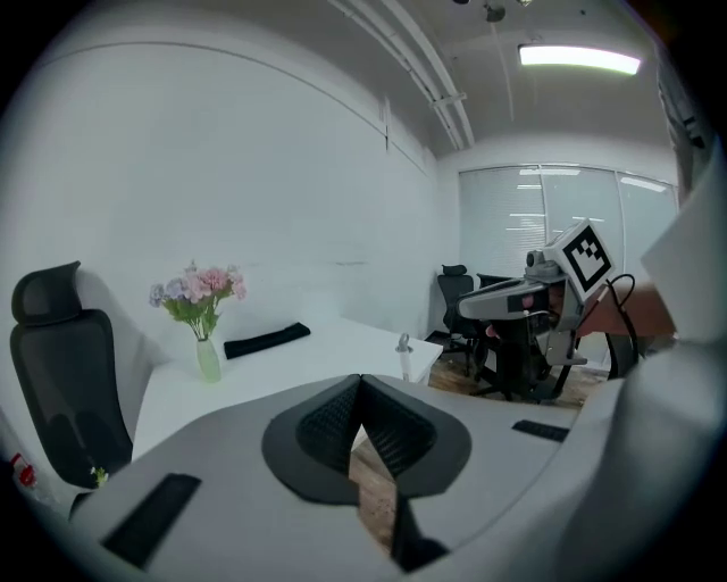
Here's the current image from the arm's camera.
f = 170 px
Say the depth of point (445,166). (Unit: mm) Looking through the camera, point (445,166) is about 1957 mm away.
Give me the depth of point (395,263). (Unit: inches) The range from the camera to point (395,263) is 54.1 in.
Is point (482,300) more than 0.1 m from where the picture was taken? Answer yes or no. yes
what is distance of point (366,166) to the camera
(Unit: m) Point (366,166) is at a depth of 1.009 m.
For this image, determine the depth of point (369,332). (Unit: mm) Along the camera's viewing axis, point (369,332) is 773 mm out.
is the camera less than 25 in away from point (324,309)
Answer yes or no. no
